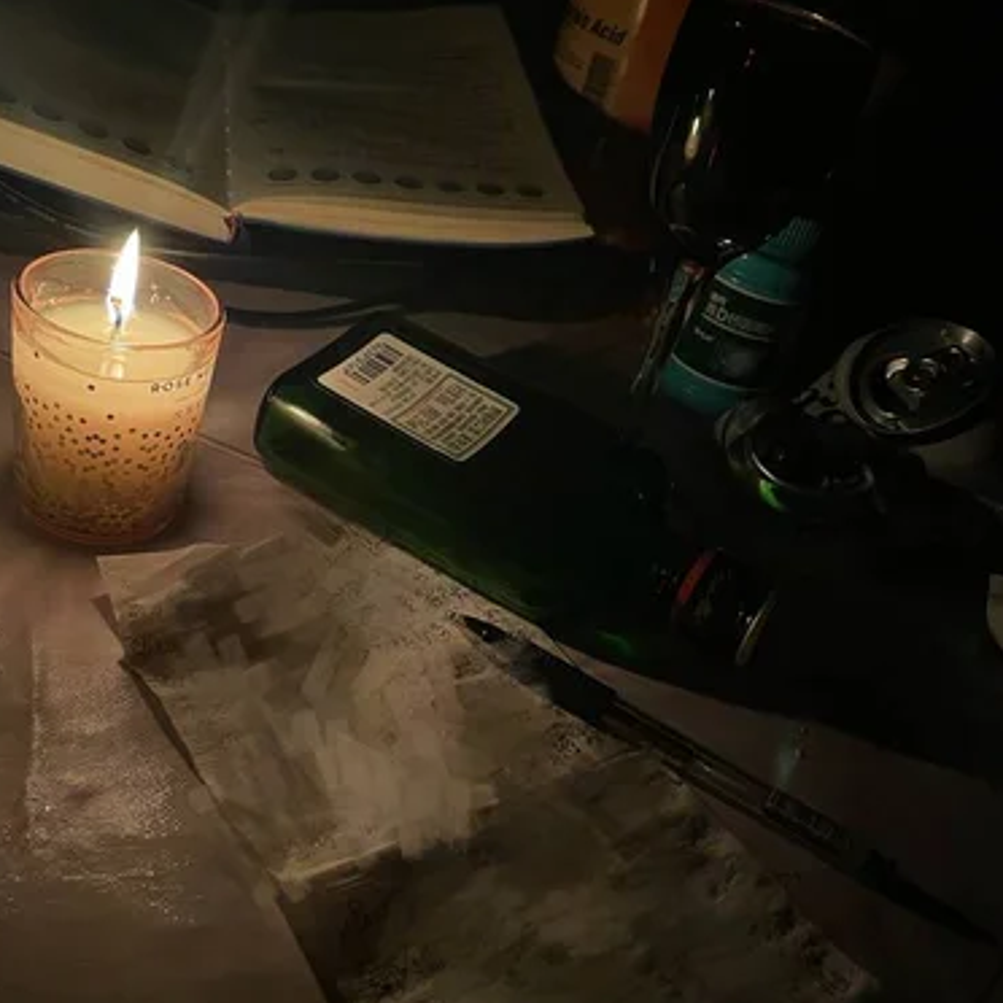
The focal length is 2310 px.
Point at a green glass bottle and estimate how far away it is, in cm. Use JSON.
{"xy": [505, 492], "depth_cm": 70.1}
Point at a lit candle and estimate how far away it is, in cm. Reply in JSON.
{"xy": [109, 389], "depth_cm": 65.1}
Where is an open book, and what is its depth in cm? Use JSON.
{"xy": [208, 95], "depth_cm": 83.8}
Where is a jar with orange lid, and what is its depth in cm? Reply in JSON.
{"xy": [629, 6], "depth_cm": 86.3}
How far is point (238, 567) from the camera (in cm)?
66.6
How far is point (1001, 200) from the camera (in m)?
0.851
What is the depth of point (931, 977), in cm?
60.7
